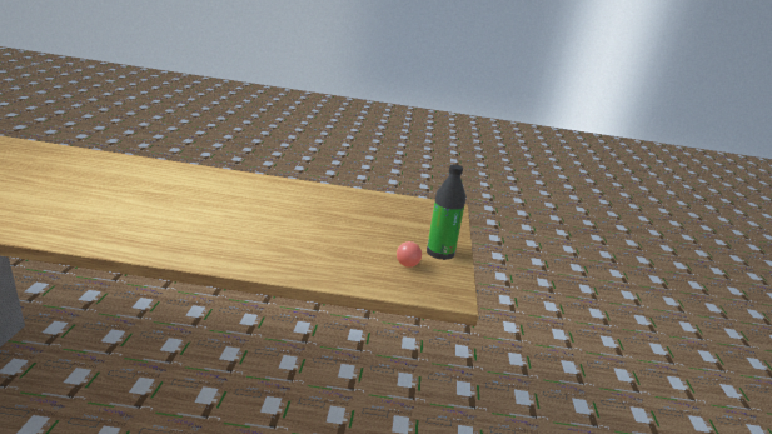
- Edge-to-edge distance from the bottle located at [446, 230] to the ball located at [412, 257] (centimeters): 5 cm
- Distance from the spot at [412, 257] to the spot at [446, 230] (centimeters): 11 cm
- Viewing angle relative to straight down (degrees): 65°
